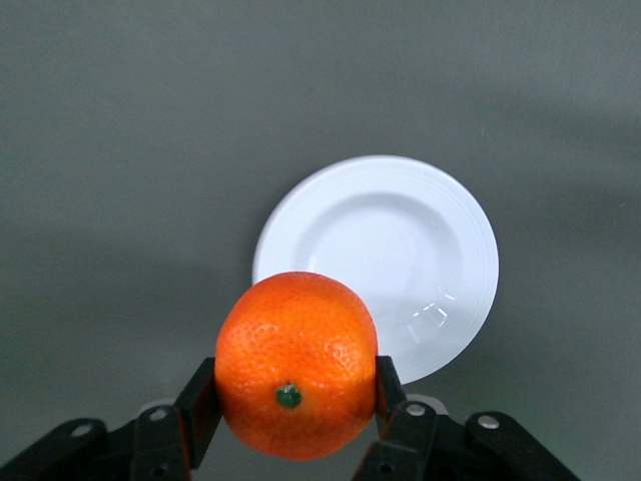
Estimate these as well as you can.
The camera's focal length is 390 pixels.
the depth at the orange @ x=295, y=364 in inches? Round it. Reply in plain English.
From the viewpoint of this photo, the orange @ x=295, y=364 is 5 in away.

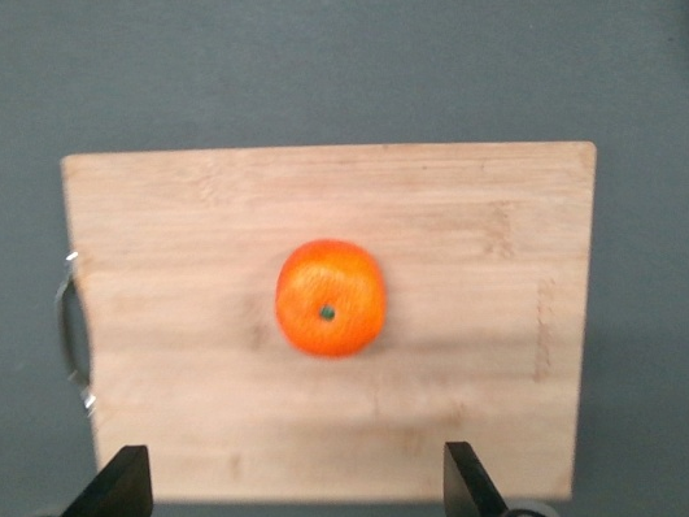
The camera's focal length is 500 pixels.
the depth at the orange @ x=330, y=299 in inches? Round it. Reply in plain English.
From the viewpoint of this photo, the orange @ x=330, y=299 is 11 in away.

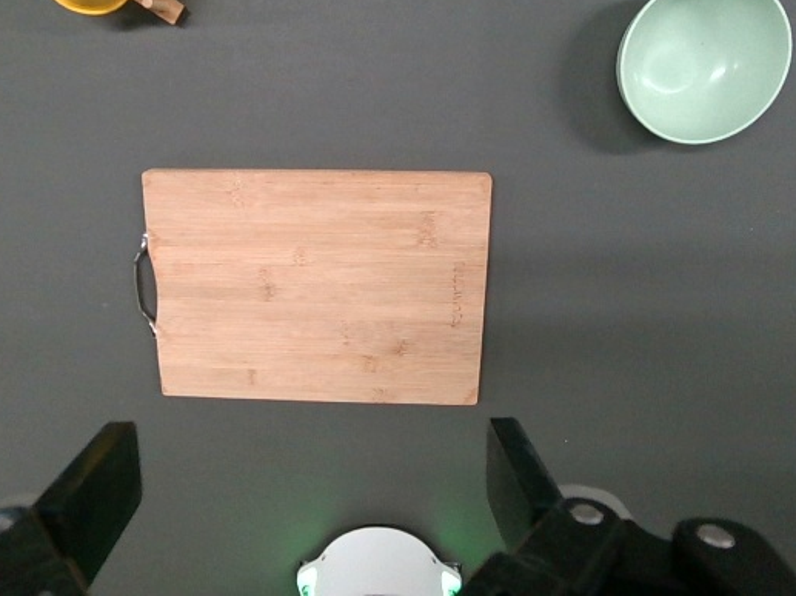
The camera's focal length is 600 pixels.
the depth at the cutting board @ x=317, y=285 in inches? Round it. Reply in plain English.
From the viewpoint of this photo, the cutting board @ x=317, y=285 is 23 in away.

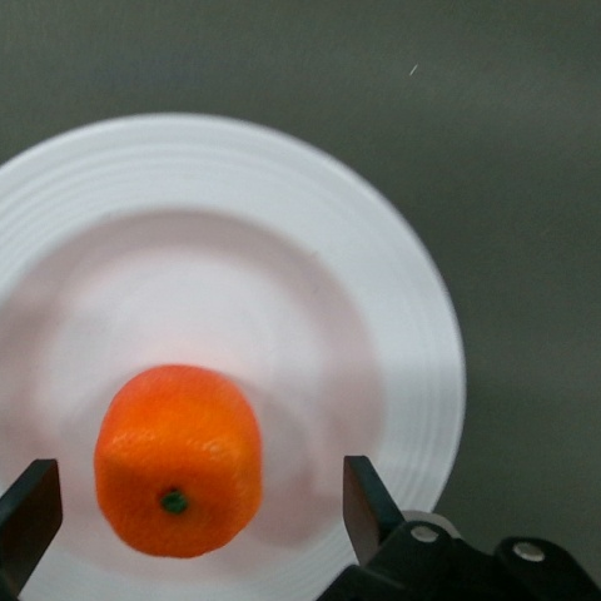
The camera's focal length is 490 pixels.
the depth at the orange @ x=179, y=460 in inches? Round it. Reply in plain English.
From the viewpoint of this photo, the orange @ x=179, y=460 is 6 in away.

